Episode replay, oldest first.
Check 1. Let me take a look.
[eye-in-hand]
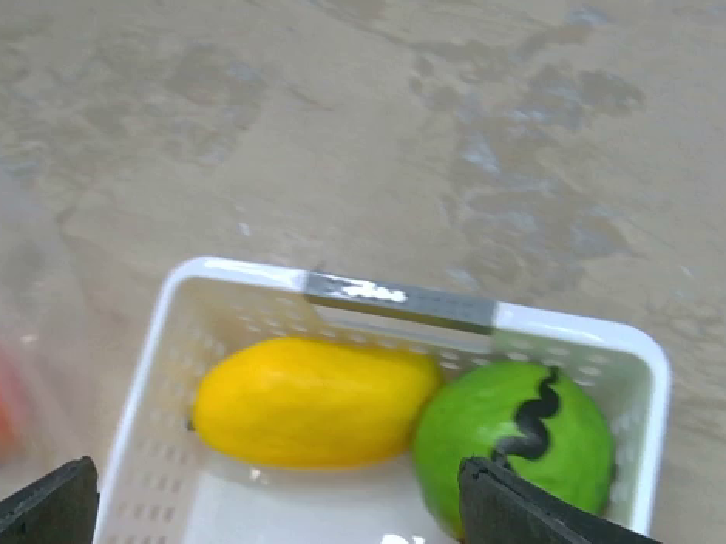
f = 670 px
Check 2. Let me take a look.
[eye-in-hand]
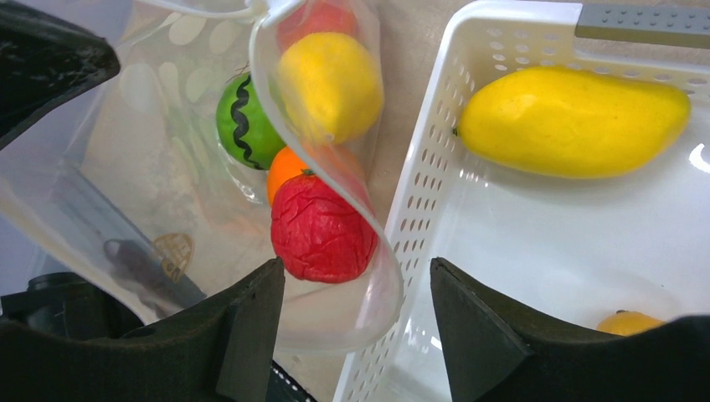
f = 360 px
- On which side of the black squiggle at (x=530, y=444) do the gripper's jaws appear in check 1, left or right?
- Left
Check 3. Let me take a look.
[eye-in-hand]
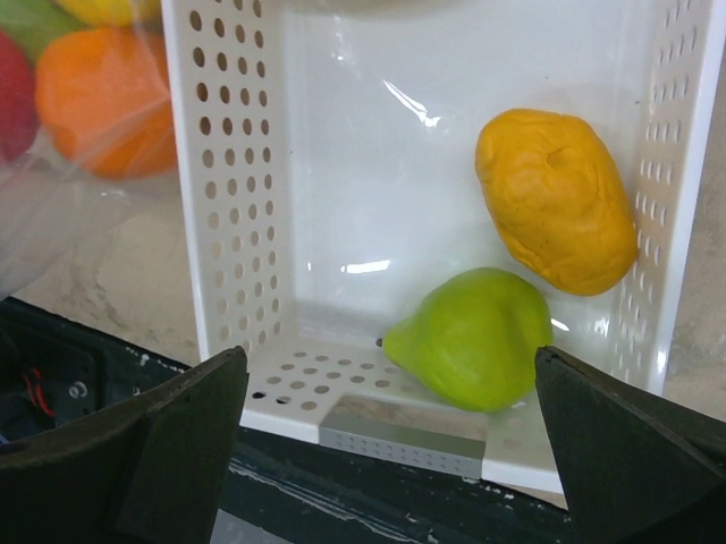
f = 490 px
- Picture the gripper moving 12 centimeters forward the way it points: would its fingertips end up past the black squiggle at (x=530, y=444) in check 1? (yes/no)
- Yes
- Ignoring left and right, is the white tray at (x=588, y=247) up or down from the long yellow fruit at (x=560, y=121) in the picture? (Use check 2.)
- Down
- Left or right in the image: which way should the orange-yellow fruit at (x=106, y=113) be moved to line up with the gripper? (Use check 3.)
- Right
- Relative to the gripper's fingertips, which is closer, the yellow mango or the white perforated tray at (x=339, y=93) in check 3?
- The yellow mango
